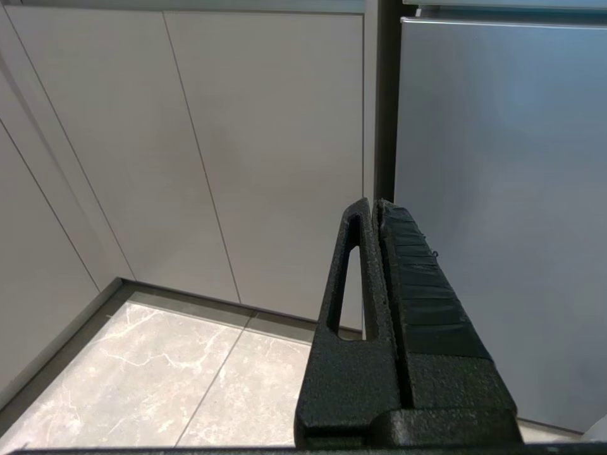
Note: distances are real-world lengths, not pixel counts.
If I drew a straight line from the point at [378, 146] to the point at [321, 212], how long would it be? About 17.9 centimetres.
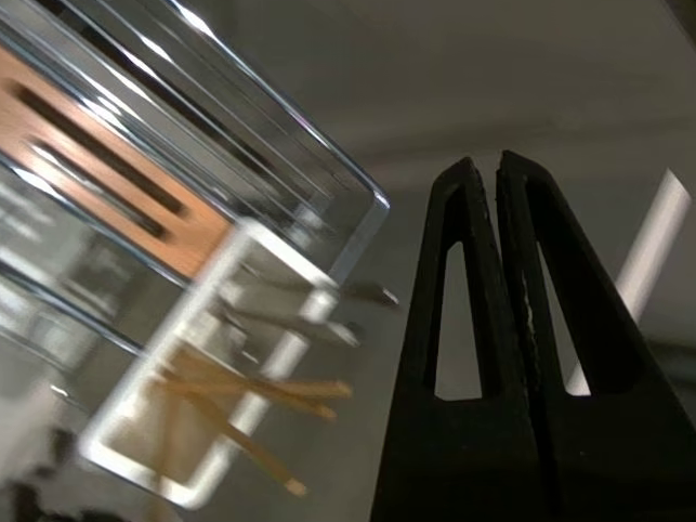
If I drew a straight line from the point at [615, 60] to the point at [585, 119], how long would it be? About 7.5 centimetres.
